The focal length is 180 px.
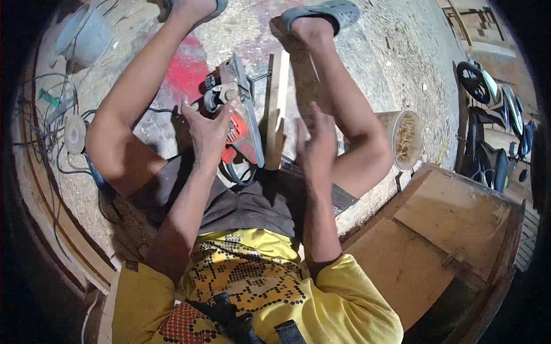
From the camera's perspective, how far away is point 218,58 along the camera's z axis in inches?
15.75

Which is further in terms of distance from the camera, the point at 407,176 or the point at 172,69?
the point at 407,176

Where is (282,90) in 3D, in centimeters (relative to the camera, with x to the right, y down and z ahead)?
(1.8, -21.5, 45.0)

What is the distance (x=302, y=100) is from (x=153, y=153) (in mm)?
441

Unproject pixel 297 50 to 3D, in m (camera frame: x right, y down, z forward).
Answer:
(0.067, -0.371, 0.456)

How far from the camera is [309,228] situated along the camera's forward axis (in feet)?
1.22

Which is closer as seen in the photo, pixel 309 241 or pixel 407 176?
pixel 309 241

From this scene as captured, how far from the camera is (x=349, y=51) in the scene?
0.49 meters

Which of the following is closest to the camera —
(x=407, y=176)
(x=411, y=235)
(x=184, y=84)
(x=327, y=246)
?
(x=327, y=246)

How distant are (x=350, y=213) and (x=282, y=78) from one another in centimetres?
58.3

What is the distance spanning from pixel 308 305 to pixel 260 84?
20.42 inches

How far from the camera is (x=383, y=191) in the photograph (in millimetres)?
705

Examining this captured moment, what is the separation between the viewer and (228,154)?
0.42 metres

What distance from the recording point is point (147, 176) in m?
0.29

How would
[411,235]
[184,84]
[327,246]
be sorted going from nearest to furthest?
1. [327,246]
2. [184,84]
3. [411,235]

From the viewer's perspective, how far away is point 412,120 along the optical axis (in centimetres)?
46.6

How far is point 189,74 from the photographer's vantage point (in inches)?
15.54

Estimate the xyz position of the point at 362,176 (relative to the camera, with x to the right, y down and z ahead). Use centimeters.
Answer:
(20.8, 1.7, 38.5)

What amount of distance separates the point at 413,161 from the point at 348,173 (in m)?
0.34

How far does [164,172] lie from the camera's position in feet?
1.08

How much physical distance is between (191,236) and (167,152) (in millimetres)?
276

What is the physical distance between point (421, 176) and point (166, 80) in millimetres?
1155

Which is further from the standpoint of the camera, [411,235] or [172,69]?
[411,235]
